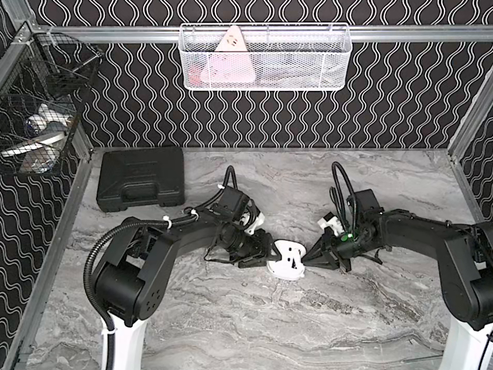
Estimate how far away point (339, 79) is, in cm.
93.0
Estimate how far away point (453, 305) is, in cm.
55.2
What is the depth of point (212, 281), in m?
0.96
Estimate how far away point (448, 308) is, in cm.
56.9
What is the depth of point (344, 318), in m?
0.90
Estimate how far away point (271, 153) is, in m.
1.23
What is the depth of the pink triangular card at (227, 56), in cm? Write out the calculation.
Opposite edges: (227, 29), (227, 83)
Real span ≈ 12.2 cm
Span in pixels = 83 − 29 = 54 px
Focal length ≈ 390 px
Depth = focal length × real span / span in pixels = 390 × 12.2 / 54 = 88.1 cm
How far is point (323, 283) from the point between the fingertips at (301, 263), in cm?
7.7
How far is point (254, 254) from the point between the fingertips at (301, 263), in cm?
13.7
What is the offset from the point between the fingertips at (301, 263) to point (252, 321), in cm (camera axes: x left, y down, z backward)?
11.9, 12.5, 4.2
